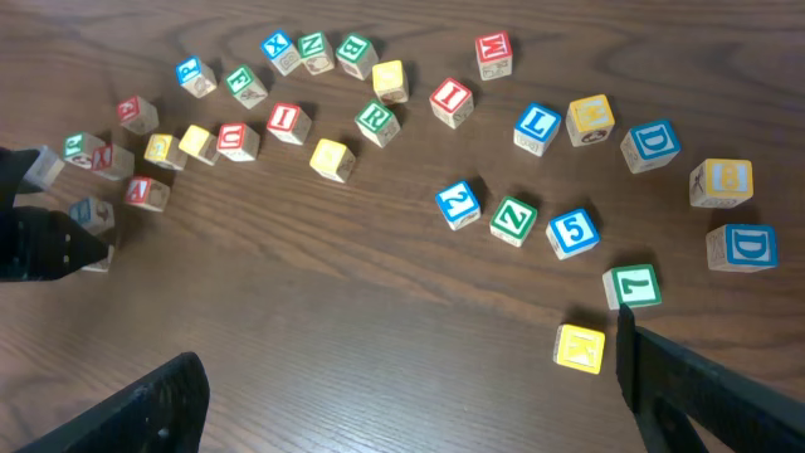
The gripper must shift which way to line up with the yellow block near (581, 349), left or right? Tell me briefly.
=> To center on the yellow block near (581, 349), the arm must translate right.
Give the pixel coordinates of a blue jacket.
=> I can't spot any blue jacket.
